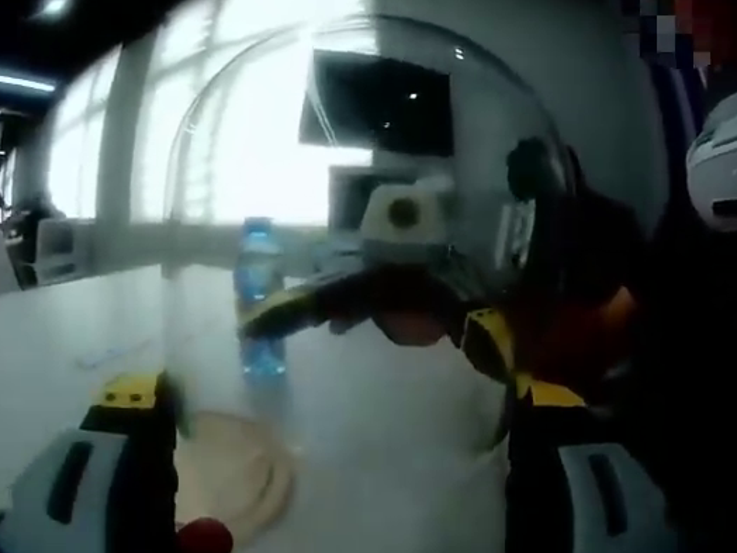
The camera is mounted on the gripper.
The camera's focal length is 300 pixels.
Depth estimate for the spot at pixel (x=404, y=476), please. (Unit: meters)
0.227 meters.
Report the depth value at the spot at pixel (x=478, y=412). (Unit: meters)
0.317 meters.
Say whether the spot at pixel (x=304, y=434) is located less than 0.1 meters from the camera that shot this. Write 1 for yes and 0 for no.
0
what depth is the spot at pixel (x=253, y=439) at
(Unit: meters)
0.243 meters.
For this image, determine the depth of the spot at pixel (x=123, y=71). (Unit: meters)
1.443 meters.
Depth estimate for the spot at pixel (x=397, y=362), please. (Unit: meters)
0.451 meters.
